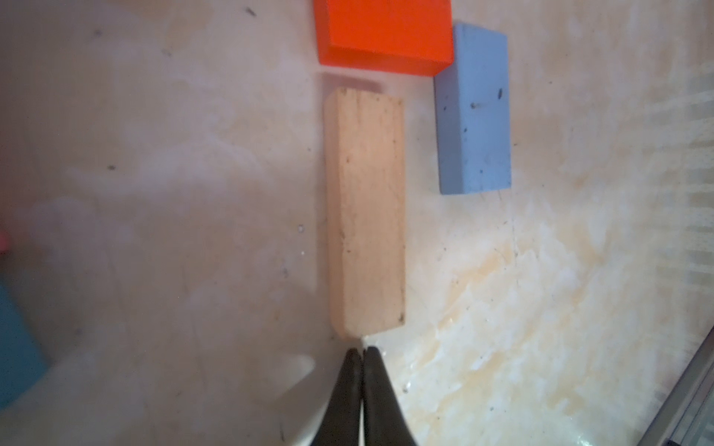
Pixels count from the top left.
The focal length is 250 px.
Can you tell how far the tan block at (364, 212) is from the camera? around 8.2 cm
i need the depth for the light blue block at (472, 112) around 9.8 cm
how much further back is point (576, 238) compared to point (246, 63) around 8.7 cm
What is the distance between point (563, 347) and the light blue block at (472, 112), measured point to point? around 16.3 cm
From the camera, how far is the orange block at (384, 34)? around 8.2 cm
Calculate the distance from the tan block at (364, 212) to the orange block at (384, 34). around 5.5 cm
